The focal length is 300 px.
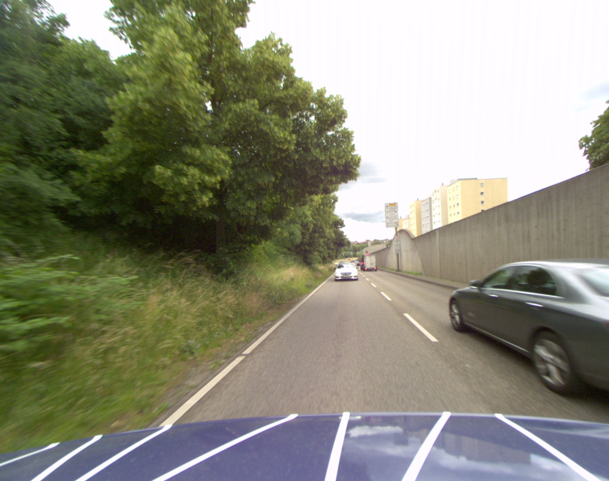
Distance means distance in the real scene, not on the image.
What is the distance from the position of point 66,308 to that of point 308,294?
11.8 m

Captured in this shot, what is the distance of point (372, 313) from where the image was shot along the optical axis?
888 centimetres

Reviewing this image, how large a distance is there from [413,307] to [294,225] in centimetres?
1421

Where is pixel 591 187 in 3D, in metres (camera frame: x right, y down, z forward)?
(6.65, -1.24, 6.08)

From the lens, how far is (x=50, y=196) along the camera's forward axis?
6.04m

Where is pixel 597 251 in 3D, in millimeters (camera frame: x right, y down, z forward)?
(6722, 222, 5893)

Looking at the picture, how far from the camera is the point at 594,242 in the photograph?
235 inches

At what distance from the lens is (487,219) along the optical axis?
11280 millimetres

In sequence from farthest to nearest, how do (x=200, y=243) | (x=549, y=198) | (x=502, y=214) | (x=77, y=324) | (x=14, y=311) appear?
(x=200, y=243) > (x=502, y=214) > (x=549, y=198) > (x=77, y=324) > (x=14, y=311)

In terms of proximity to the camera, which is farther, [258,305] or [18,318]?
[258,305]

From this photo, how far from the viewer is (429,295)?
1242cm

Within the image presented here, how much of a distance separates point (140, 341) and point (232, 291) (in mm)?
4858

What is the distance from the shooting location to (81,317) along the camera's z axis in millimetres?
4551

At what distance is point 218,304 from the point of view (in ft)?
26.4

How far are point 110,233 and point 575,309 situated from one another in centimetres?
1141

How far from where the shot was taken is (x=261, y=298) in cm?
1021

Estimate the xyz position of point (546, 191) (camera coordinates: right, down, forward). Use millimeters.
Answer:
(6860, -1389, 7603)

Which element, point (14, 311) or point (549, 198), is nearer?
point (14, 311)

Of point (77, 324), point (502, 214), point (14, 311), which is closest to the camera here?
point (14, 311)

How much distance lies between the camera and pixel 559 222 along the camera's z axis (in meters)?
7.14

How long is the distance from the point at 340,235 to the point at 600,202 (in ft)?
137

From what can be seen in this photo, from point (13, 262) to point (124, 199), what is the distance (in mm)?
3124

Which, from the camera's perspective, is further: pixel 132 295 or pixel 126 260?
pixel 126 260
